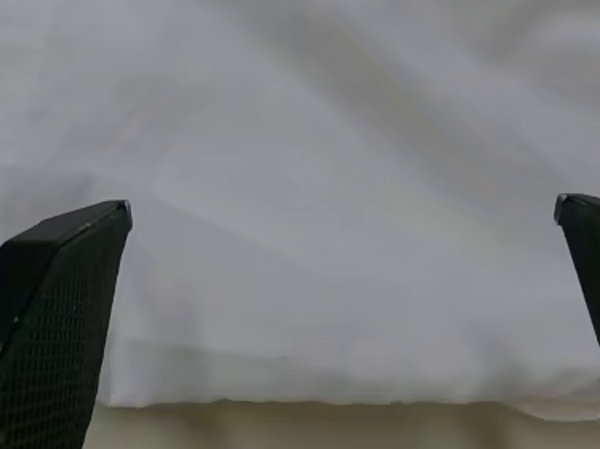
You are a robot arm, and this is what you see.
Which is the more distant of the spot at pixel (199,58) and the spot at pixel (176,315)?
The spot at pixel (199,58).
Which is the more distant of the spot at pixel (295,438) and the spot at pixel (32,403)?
The spot at pixel (295,438).
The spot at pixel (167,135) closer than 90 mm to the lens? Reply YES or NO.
NO.
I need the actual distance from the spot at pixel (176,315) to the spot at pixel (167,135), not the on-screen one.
61 mm.
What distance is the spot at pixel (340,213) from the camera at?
201 mm.
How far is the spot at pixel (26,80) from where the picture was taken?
205 mm.
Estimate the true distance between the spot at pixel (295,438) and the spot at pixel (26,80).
143 mm.
